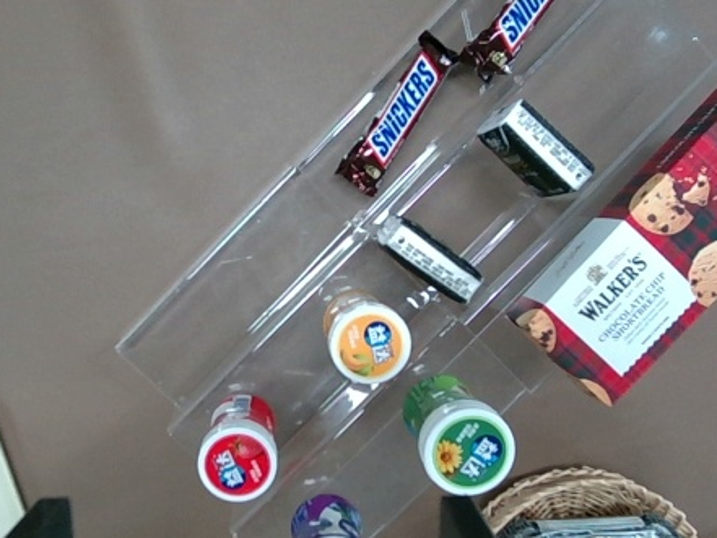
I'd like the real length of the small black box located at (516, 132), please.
7.6 centimetres.
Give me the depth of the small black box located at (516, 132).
43.2 centimetres.
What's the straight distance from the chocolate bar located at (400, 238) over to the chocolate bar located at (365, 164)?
9.5 centimetres.
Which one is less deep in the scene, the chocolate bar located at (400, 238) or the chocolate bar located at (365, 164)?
The chocolate bar located at (400, 238).
